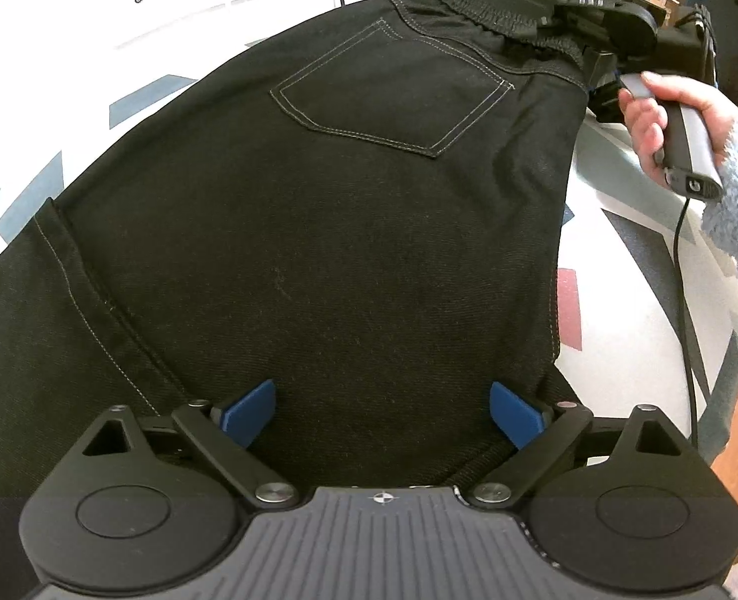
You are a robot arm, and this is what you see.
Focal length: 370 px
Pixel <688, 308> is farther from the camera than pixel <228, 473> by 11.2cm.
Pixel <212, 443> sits 7.7cm from the camera.
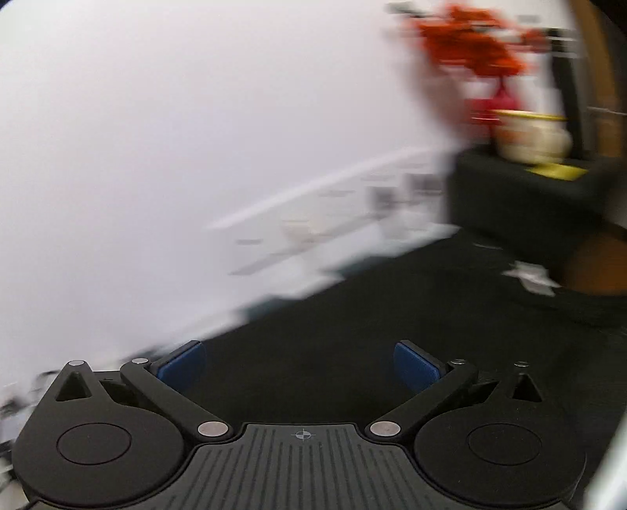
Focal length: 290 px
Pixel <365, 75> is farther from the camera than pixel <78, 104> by 11.4cm.
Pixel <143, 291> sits 46.2cm from the camera.
